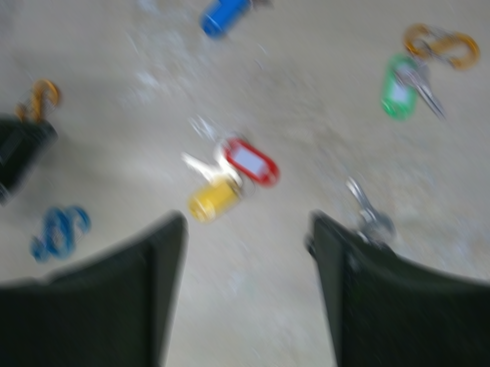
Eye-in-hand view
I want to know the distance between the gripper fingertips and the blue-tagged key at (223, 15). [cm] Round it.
20cm
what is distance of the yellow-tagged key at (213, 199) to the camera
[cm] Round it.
26cm
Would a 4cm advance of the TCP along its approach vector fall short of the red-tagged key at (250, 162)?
yep
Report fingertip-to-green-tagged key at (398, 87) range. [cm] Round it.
17cm
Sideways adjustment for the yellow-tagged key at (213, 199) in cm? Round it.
left 3cm
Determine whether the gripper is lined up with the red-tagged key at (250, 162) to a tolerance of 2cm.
nope
